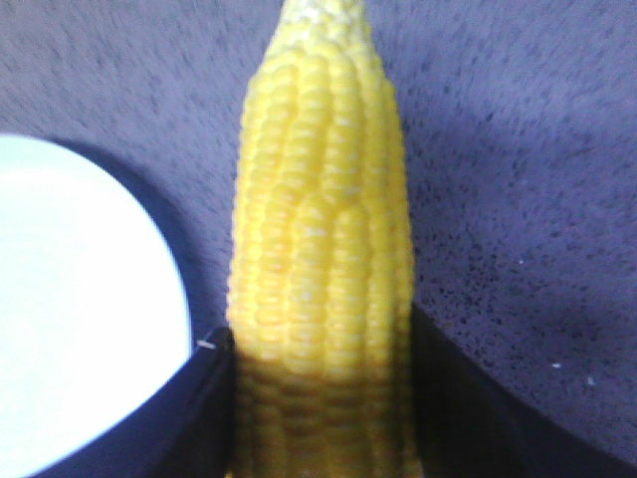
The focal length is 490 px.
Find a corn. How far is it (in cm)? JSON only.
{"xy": [321, 281], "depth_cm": 9.7}
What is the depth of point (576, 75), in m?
0.213
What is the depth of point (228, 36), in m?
0.235
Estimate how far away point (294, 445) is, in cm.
9.0
